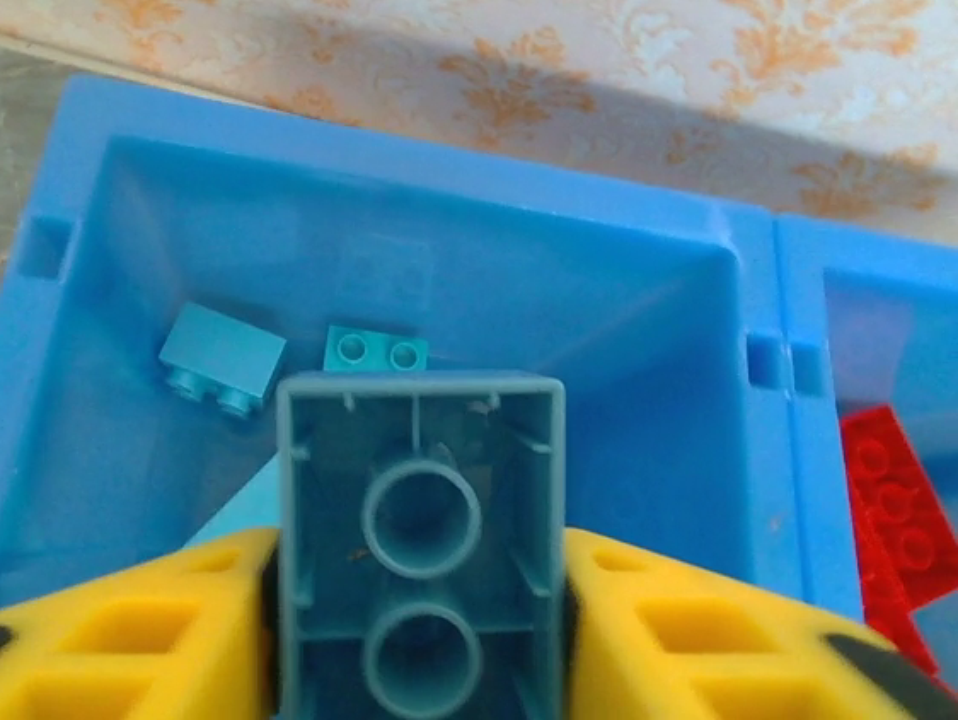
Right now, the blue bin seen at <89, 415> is 8 cm from the gripper tips.
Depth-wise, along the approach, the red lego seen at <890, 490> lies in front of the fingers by 12 cm.
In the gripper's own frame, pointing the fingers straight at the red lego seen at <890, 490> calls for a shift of 17 cm right and 9 cm down.
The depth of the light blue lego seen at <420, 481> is 8 cm.
